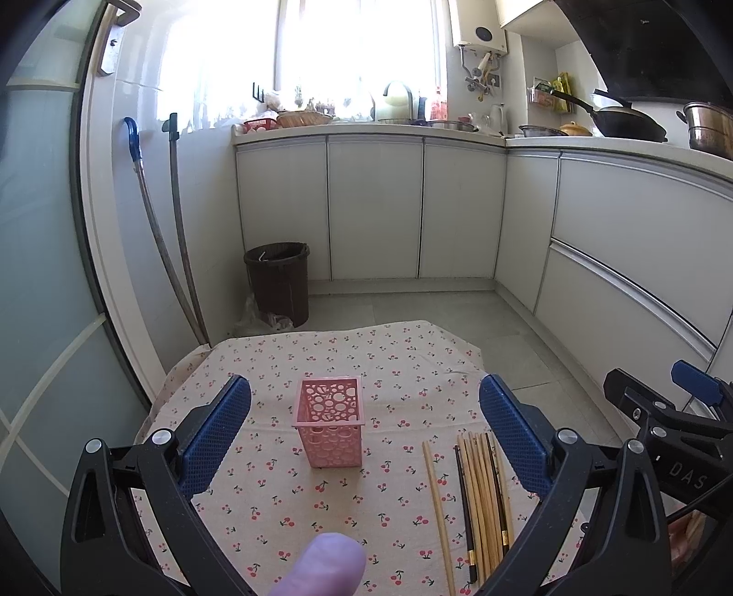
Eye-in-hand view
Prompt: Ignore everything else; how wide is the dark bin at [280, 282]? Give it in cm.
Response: Approx. 22.4 centimetres

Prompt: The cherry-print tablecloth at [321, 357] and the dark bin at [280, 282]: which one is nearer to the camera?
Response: The cherry-print tablecloth

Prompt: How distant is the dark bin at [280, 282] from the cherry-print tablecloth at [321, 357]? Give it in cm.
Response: Approx. 54.4 centimetres

